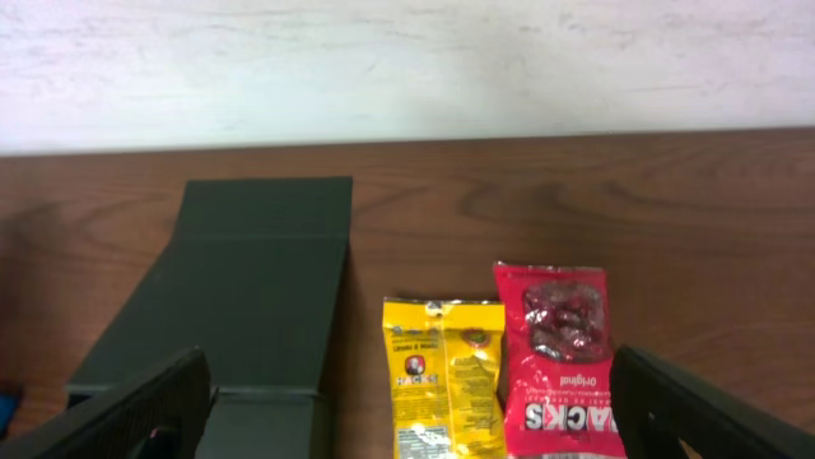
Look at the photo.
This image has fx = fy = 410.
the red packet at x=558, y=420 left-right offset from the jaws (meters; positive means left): -0.130
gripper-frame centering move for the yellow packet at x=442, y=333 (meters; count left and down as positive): [-0.034, 0.173]
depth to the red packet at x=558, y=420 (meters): 0.347
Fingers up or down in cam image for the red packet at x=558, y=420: down
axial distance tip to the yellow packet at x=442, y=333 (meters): 0.232
